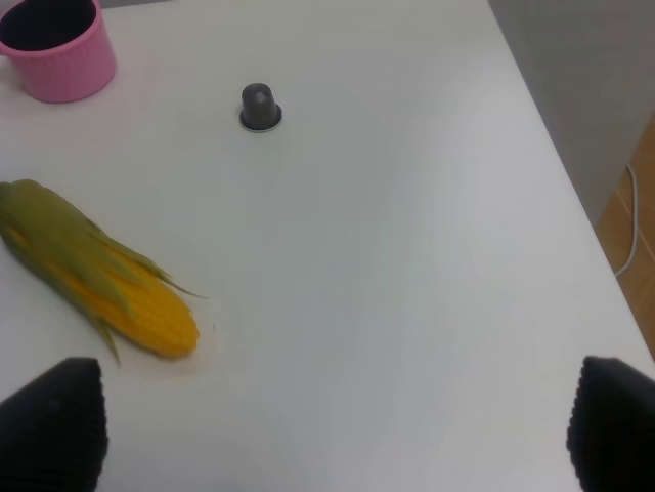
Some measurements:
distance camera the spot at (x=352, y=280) Roughly 0.430 meters from the viewpoint.
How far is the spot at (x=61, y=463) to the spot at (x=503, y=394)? Around 0.318 meters.
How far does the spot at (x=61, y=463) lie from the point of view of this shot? Looks like 0.101 meters.
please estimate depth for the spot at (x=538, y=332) The camera is 0.399 meters from the spot at (x=538, y=332).
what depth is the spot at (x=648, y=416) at Roughly 0.096 meters.
